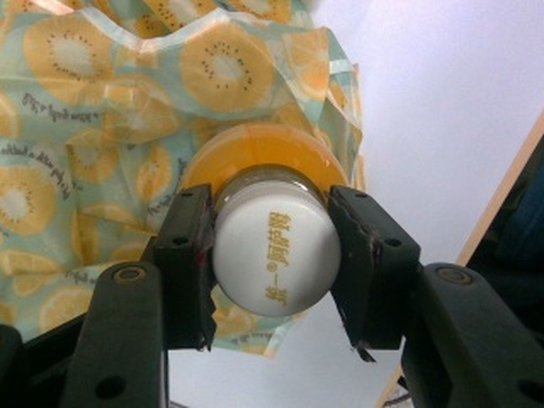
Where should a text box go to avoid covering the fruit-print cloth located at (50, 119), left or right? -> right
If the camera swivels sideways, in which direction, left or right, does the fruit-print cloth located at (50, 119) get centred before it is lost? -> left
